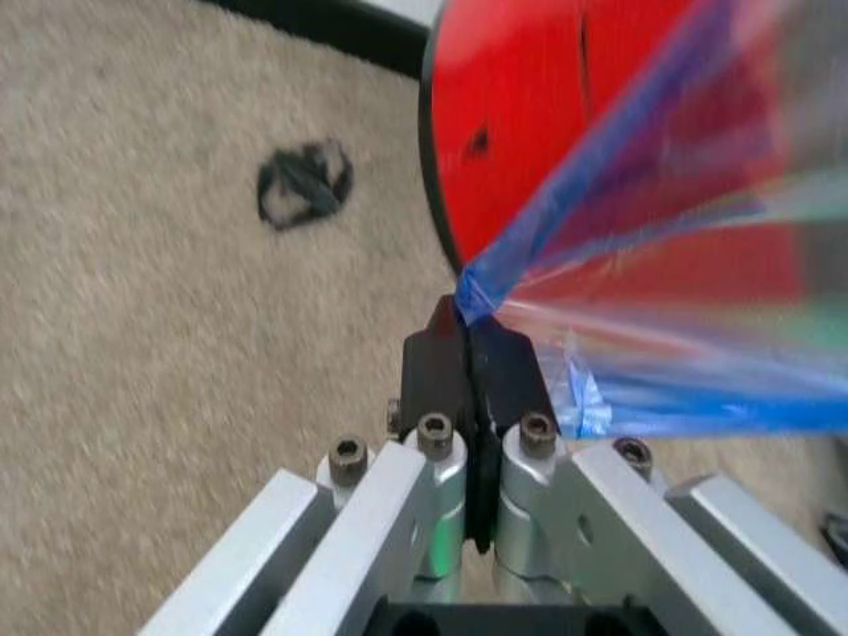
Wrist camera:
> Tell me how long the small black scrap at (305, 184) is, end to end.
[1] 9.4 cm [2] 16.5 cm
[1] 9.4 cm
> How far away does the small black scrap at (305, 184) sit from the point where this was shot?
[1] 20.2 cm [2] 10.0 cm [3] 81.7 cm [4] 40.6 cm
[4] 40.6 cm
